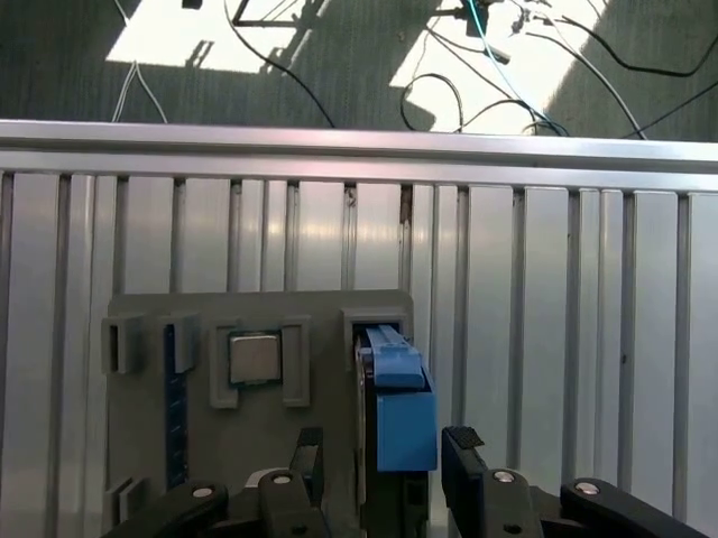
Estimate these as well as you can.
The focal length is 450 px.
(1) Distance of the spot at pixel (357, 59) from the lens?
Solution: Roughly 1.16 metres
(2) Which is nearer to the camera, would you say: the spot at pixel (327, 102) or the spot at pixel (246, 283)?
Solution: The spot at pixel (246, 283)
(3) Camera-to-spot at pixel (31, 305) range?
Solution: Roughly 0.31 metres
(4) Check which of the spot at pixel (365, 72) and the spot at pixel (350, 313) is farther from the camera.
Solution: The spot at pixel (365, 72)
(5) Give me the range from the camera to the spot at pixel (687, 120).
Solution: Roughly 1.18 metres
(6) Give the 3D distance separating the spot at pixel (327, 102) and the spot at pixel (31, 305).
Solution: Roughly 0.98 metres
